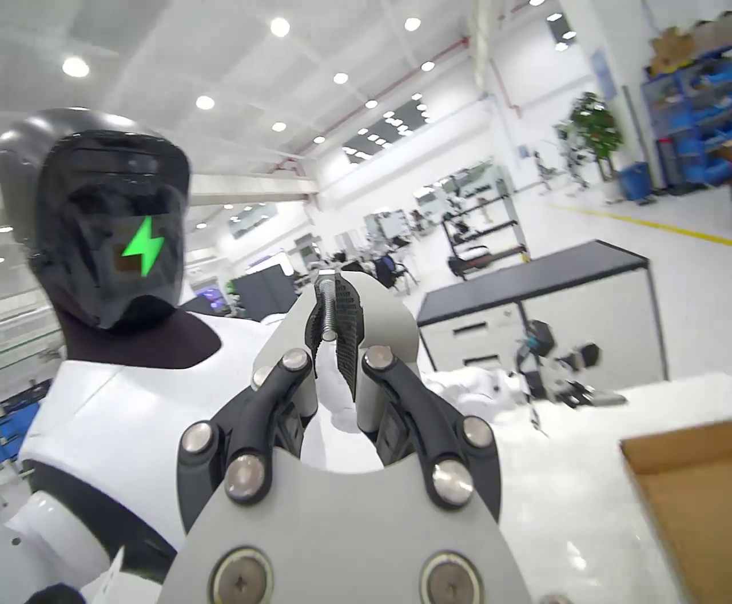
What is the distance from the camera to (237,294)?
4.035 metres

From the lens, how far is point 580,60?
156.95 inches

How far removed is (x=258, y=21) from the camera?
3.365 m

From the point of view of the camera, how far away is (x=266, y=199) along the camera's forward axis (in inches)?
271.12

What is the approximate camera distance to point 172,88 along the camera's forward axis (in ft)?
12.301

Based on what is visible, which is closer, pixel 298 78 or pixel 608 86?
pixel 608 86

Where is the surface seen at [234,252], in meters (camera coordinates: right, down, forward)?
(-2.766, -0.950, 6.633)

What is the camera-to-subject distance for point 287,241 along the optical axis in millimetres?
7218

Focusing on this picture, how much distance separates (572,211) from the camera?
4444 millimetres

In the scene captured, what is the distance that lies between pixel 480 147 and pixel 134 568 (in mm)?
7249

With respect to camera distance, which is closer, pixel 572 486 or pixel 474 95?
pixel 572 486

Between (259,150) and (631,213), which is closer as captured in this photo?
(631,213)

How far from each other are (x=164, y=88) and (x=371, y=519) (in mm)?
5314

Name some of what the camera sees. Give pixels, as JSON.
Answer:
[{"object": "threaded bolt", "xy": [326, 323]}]

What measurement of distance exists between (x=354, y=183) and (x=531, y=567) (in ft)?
24.966

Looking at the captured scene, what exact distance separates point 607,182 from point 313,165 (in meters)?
6.568

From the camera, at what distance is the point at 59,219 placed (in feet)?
0.760

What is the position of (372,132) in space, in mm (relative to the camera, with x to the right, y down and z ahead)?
(578, -3968, 6698)
